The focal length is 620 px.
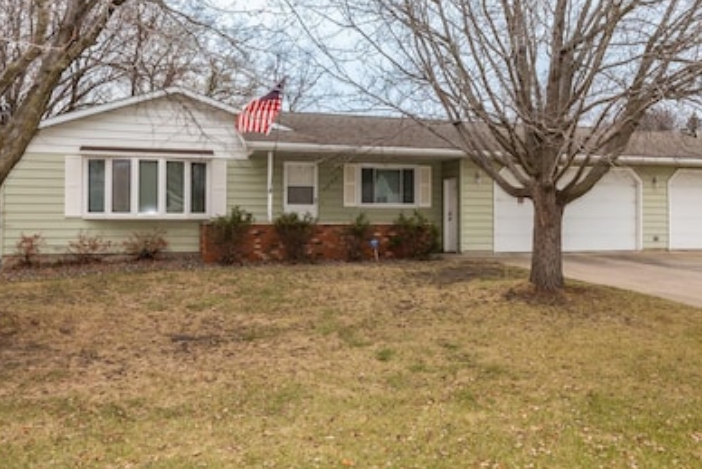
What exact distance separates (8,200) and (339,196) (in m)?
7.09

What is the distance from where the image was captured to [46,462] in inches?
161

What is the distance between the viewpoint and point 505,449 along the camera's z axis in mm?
4265

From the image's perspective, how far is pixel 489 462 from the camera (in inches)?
161

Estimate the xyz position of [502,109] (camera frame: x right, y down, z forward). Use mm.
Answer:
(1989, -1651, 8122)

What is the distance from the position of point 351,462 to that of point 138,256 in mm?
10543

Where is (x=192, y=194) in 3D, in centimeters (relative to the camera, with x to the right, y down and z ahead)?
(-355, -91, 1401)

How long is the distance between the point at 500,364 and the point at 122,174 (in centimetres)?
1000

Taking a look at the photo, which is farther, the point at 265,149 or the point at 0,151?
the point at 265,149

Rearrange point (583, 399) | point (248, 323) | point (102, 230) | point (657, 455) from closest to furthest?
point (657, 455), point (583, 399), point (248, 323), point (102, 230)

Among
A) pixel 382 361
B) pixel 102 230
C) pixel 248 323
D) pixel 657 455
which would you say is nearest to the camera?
pixel 657 455

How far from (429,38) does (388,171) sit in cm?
717

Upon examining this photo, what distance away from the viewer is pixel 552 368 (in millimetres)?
6089

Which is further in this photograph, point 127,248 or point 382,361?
point 127,248

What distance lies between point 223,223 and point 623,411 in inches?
376

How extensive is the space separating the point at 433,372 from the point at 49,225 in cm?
1019

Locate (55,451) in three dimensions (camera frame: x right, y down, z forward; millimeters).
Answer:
(-1950, 1423, 4239)

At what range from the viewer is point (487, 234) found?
1506 centimetres

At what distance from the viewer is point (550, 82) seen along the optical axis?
822cm

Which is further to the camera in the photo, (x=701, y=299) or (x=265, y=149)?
(x=265, y=149)

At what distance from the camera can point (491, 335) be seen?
7277 millimetres

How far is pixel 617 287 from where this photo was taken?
10.2m

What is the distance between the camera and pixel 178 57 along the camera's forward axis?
724 centimetres
